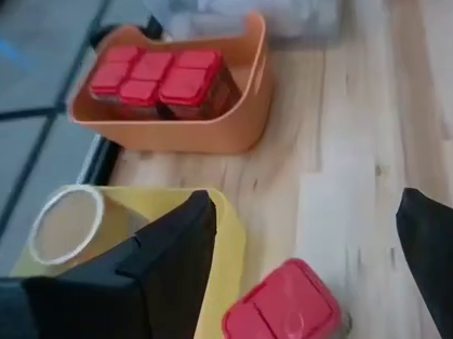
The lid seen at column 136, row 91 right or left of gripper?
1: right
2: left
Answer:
2
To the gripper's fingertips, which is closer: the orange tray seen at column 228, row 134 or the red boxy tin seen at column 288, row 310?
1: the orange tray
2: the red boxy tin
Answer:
2
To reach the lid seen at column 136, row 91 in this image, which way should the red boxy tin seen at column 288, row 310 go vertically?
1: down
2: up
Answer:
2
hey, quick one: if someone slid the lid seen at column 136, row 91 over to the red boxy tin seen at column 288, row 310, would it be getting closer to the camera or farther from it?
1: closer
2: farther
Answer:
1
